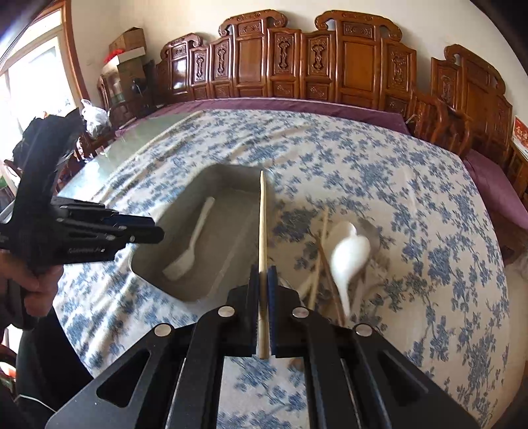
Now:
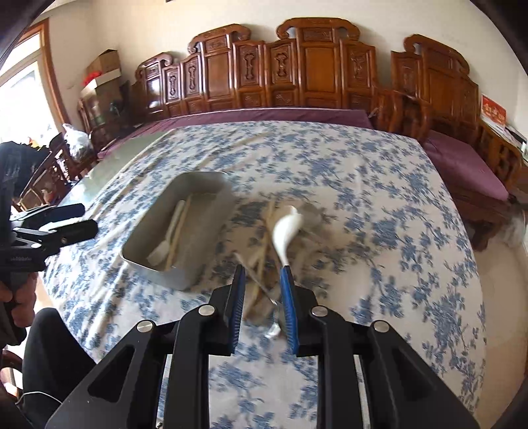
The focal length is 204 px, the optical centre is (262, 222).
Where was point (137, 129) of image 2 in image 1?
[159, 109]
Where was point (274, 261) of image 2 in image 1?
[330, 292]
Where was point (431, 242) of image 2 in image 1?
[477, 278]
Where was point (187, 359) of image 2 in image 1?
on the gripper
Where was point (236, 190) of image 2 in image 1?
[278, 191]
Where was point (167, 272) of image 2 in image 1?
[194, 304]
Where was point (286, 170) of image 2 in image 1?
[335, 173]
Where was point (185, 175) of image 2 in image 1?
[216, 166]
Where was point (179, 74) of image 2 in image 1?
[207, 56]
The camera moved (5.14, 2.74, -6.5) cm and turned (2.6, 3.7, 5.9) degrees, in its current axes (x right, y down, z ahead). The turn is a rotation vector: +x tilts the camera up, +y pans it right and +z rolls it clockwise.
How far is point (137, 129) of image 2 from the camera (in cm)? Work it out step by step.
Match in image 1: (159, 109)
Lens distortion: too large to triangulate
Depth ≈ 147.0 cm
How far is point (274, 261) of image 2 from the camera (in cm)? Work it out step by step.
Match in image 1: (330, 292)
Lens distortion: too large to triangulate
Depth ≈ 28.0 cm
